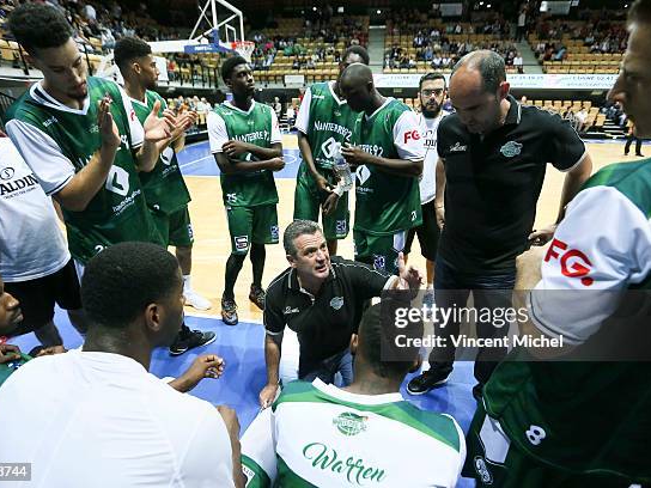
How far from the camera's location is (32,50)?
194 cm

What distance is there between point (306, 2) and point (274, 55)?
7.08 metres

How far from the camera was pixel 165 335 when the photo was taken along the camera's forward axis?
4.22ft

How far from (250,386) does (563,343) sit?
240 centimetres

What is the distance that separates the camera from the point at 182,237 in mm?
3876

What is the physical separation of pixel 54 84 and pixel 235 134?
1.71 meters

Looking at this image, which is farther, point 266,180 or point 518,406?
point 266,180

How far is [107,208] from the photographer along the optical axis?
2.39 m

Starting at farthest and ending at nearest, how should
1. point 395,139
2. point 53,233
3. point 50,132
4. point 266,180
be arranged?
1. point 266,180
2. point 395,139
3. point 53,233
4. point 50,132

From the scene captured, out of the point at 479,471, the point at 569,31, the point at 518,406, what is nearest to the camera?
the point at 518,406

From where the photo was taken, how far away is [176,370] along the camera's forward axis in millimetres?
3145

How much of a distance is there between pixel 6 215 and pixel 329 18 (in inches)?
1271

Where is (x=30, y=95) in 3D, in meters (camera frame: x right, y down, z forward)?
(-1.53, -0.77, 2.06)

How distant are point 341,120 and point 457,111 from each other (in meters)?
1.50

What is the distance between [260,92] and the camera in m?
23.9

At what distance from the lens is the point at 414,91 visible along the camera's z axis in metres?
22.6

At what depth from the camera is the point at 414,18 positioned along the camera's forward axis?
2905 centimetres

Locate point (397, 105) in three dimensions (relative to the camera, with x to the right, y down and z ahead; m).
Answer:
(0.56, -1.07, 3.17)

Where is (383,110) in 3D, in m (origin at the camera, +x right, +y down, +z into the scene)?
(0.45, -1.03, 3.17)

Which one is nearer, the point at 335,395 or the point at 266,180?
the point at 335,395

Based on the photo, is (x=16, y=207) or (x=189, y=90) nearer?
(x=16, y=207)

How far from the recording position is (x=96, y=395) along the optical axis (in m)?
0.96

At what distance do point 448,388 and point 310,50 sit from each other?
27.6m
